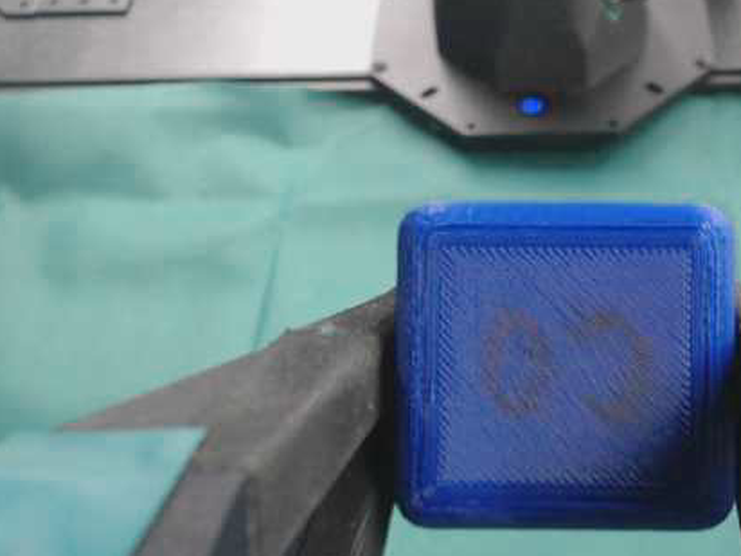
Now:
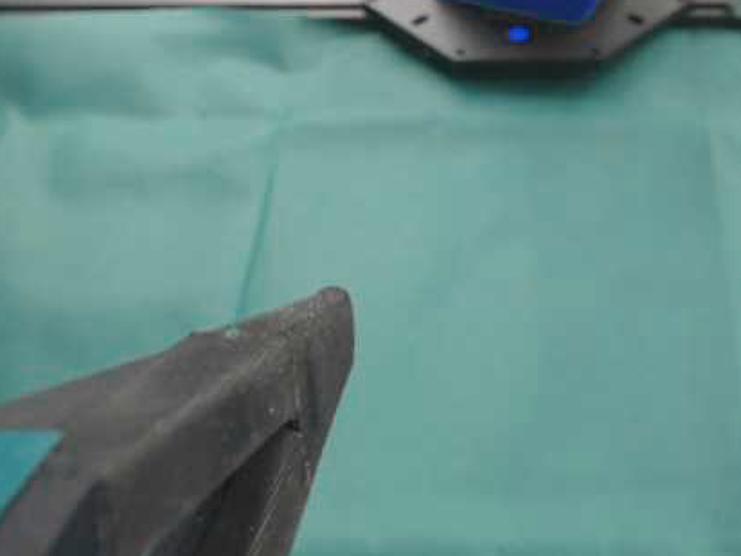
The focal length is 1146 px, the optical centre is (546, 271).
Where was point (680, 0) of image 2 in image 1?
[700, 67]
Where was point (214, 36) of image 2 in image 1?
[216, 112]
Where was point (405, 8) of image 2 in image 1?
[414, 79]
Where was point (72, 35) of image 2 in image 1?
[70, 113]
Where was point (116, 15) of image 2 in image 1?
[115, 91]
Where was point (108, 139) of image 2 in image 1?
[105, 223]
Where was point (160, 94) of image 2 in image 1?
[160, 174]
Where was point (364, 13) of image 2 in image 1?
[370, 85]
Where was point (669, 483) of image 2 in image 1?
out of view
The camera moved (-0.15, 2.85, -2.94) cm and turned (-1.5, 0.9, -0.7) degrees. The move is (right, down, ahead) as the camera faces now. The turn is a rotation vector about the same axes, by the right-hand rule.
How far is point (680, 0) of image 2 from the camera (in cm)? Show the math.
In image 1: (700, 67)
Lens distortion: small
Corrected for the turn = (700, 67) rotated by (1.5, -0.9, 0.7) degrees = (685, 38)
Parallax in y = 38 - 0 = 38 px
Pixels from centre = 38 - 271 = -233 px
Depth = (focal length × move down - pixels from centre × move ahead) / parallax = (1146 × 2.85 - (-233) × (-2.94)) / 38 = (3266.1 - 685.02) / 38 = 2581.08 / 38 = 67.9 cm
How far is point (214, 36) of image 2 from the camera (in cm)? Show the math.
In image 1: (216, 112)
Lens distortion: small
Corrected for the turn = (216, 112) rotated by (1.5, -0.9, 0.7) degrees = (197, 76)
Parallax in y = 76 - 36 = 40 px
Pixels from centre = 76 - 271 = -195 px
Depth = (focal length × move down - pixels from centre × move ahead) / parallax = (1146 × 2.85 - (-195) × (-2.94)) / 40 = (3266.1 - 573.3) / 40 = 2692.8 / 40 = 67.3 cm
